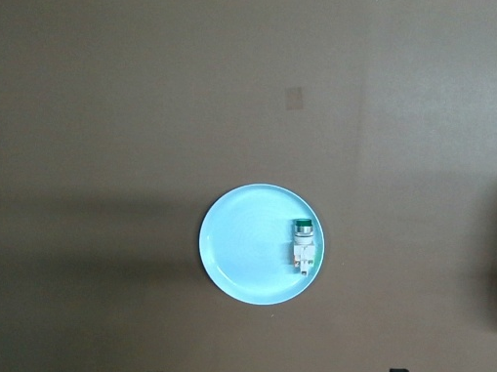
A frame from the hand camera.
Is the light blue plate at 246,231's width bigger than 9 centimeters?
(a) Yes
(b) No
Answer: a
Estimate depth: the light blue plate at 246,231.
(a) 133.6 centimeters
(b) 87.3 centimeters
(c) 57.1 centimeters
Answer: c
